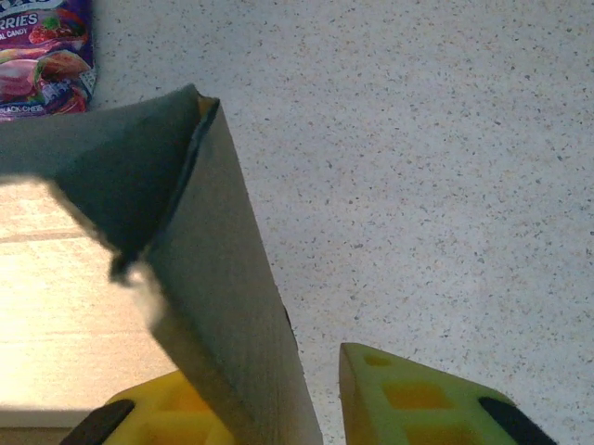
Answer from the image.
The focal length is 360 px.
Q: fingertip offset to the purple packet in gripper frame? Should be 8.7 in left, 2.9 in up and 11.0 in forward.
